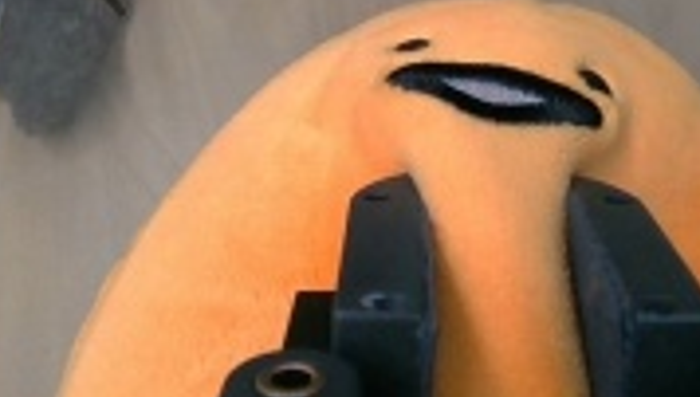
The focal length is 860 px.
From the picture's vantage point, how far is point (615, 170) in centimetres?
12.5

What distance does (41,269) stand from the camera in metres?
0.262

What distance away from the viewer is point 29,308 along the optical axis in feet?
0.839

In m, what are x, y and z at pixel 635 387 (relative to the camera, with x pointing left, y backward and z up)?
(-0.025, -0.074, -0.017)

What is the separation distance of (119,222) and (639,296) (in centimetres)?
21.2

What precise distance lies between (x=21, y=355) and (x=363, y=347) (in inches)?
7.79

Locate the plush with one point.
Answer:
(222,300)

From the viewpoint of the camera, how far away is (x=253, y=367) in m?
0.072

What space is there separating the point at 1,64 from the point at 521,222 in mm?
84

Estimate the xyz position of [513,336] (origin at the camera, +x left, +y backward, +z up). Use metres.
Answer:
(-0.017, -0.087, -0.014)

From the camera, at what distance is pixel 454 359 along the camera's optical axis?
87 mm

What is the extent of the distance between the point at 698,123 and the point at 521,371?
0.073 metres

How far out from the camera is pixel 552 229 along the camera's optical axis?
0.098 metres

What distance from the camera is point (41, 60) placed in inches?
5.62

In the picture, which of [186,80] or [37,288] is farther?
[186,80]

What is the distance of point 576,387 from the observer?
0.277ft
